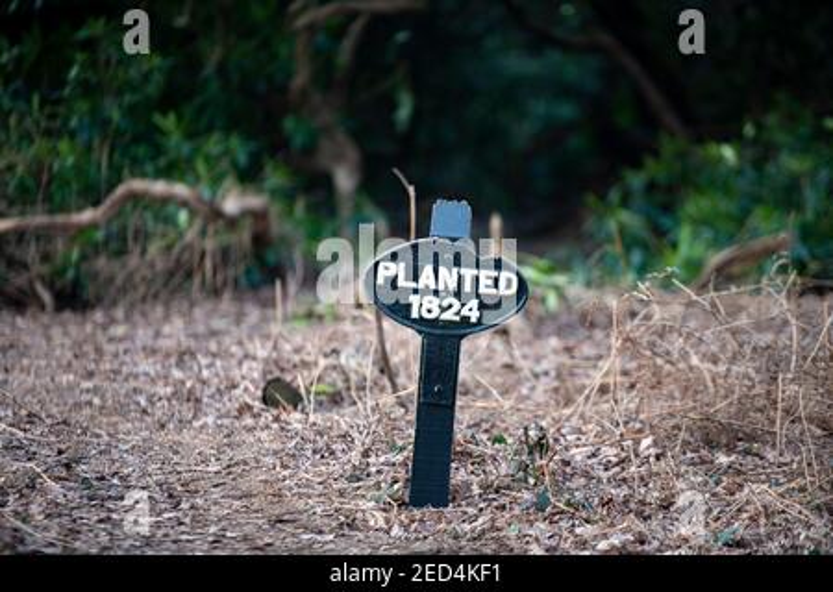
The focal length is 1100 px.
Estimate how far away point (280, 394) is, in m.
4.824
